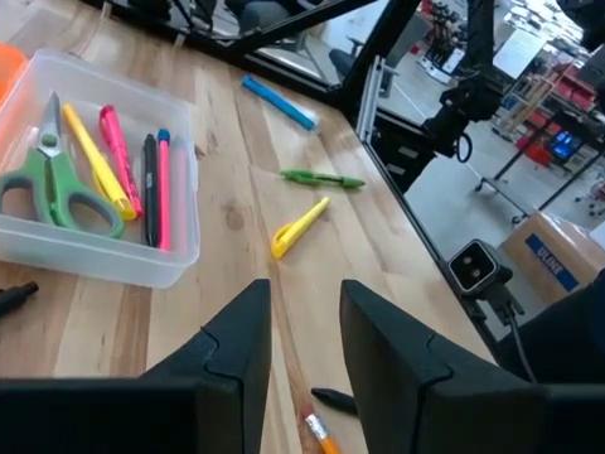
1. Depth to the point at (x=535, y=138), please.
166.9 inches.
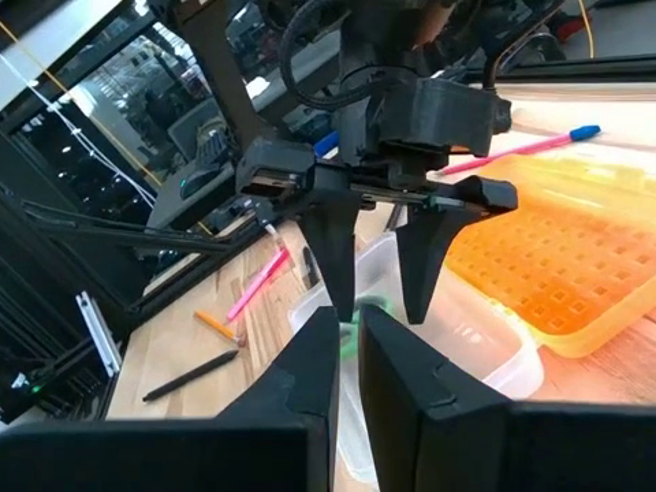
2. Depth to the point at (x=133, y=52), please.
132.1 inches.
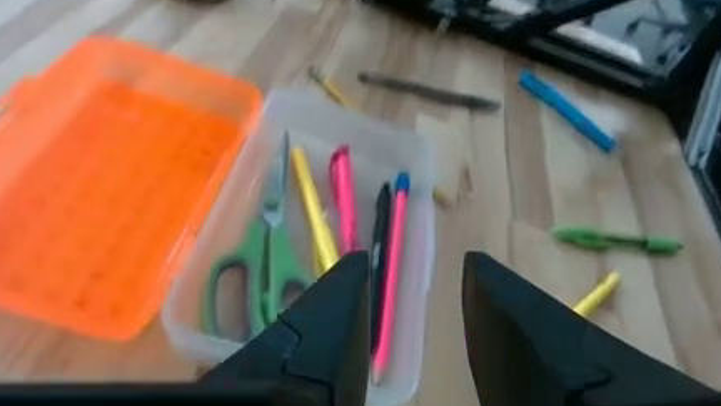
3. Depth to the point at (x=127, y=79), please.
16.1 inches.
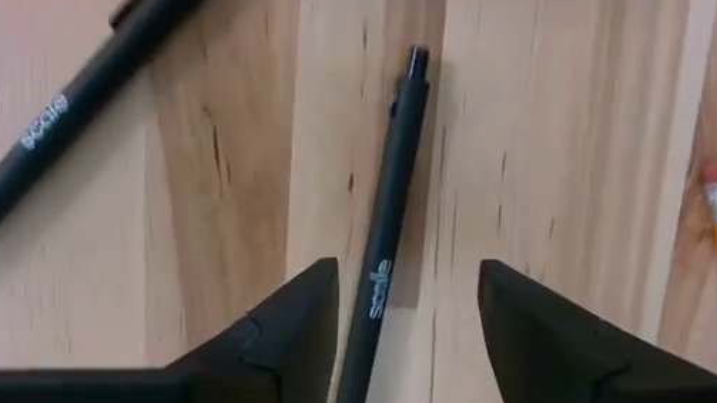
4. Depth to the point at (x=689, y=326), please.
6.4 inches.
